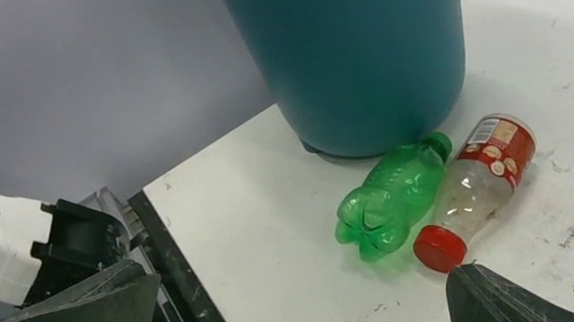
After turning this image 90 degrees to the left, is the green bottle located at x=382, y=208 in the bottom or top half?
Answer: top
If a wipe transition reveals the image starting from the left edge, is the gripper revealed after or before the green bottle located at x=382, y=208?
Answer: before
